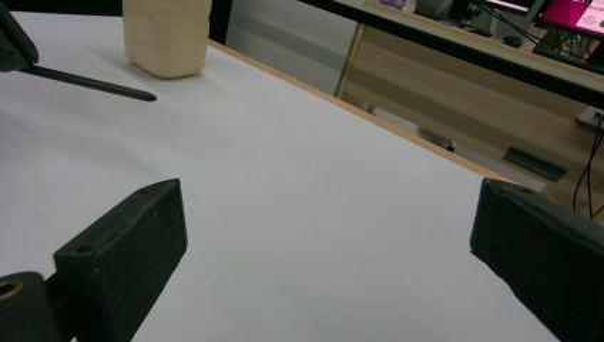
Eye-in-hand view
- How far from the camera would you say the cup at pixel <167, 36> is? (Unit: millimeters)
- Roughly 363 mm from the viewpoint.
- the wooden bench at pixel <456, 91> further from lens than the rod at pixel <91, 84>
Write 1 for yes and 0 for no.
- 1
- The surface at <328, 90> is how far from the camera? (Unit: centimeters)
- That's 158.8 cm.
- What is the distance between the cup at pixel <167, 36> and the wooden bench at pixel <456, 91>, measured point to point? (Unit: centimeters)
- 127.0 cm
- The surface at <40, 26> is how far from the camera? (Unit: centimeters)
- That's 43.7 cm.
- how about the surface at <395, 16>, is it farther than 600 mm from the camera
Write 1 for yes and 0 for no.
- 1
